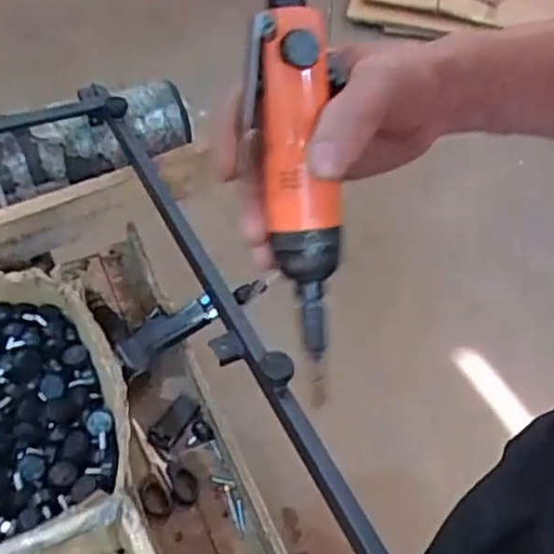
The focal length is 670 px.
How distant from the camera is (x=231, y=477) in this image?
816mm

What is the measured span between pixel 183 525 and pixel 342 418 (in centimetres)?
102.4

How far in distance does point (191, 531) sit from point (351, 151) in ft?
1.940

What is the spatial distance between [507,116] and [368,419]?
4.720 feet

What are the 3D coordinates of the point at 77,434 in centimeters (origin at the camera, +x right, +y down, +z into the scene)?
(-20.9, 16.5, 72.3)

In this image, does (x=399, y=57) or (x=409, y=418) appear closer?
(x=399, y=57)

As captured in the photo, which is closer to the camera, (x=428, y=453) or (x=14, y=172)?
(x=14, y=172)

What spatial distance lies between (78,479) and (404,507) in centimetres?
130.2

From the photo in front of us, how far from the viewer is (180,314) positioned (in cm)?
90.6

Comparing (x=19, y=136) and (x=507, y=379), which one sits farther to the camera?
(x=507, y=379)

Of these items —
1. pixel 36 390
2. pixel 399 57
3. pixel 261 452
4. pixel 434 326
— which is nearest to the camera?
pixel 399 57

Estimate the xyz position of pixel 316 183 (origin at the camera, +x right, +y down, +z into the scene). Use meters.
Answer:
(0.020, -0.047, 0.335)

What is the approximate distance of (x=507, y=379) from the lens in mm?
1789

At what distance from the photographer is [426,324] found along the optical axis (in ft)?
5.607

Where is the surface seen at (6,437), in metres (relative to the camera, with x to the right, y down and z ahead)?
(-0.289, 0.171, 0.739)

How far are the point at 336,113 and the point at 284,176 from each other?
4.1cm

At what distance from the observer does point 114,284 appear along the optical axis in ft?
3.368

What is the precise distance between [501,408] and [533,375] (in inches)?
5.02

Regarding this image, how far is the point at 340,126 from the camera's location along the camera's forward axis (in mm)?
330

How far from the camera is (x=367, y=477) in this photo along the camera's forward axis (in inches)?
70.41

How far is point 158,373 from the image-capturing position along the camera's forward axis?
924mm

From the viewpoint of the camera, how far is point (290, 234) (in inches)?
13.63

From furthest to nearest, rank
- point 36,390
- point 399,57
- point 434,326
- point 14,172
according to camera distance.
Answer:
1. point 434,326
2. point 14,172
3. point 36,390
4. point 399,57
